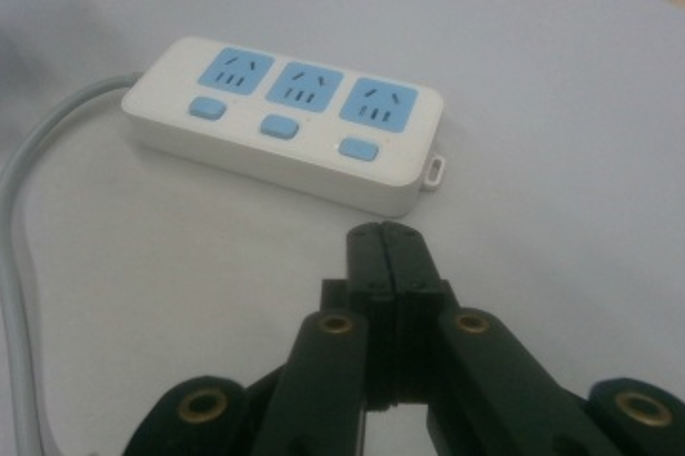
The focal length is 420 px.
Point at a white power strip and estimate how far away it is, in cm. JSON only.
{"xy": [322, 128], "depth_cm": 20.8}
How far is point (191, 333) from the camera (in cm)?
18.5
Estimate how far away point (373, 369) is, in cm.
8.2
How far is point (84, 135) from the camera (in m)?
0.249
